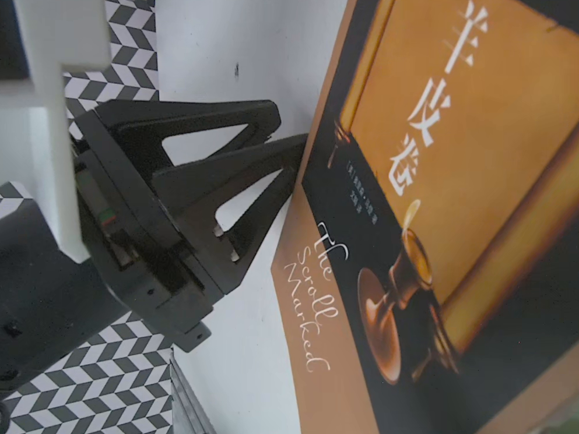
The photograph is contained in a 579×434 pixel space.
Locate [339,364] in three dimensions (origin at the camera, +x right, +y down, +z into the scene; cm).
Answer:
(2.0, 5.3, 14.7)

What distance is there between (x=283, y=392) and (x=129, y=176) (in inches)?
6.33

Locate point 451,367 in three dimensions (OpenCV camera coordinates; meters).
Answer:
(0.041, 0.036, 0.093)

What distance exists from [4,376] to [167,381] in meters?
0.535

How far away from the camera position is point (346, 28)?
0.154 m

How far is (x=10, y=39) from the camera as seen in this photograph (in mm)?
108

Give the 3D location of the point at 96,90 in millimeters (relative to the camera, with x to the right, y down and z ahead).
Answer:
(-255, -159, 570)

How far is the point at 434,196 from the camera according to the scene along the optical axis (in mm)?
103

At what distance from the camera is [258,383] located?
0.949 ft

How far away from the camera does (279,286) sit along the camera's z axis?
21.3 cm

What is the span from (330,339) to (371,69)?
97 mm

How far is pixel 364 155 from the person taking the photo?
0.456 feet

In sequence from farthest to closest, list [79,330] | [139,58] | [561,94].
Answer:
[139,58] → [79,330] → [561,94]

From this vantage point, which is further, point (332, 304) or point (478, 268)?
point (332, 304)

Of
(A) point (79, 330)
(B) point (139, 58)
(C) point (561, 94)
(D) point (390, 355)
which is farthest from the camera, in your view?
(B) point (139, 58)

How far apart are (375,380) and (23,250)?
134mm

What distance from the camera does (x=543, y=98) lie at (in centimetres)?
7.3

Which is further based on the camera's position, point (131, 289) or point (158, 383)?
point (158, 383)

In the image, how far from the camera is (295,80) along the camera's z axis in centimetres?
21.3

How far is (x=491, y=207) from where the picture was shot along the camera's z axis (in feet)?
0.278

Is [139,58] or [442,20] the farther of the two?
[139,58]

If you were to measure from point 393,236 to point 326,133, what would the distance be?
0.063 metres

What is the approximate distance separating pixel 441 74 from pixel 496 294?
5.6 centimetres
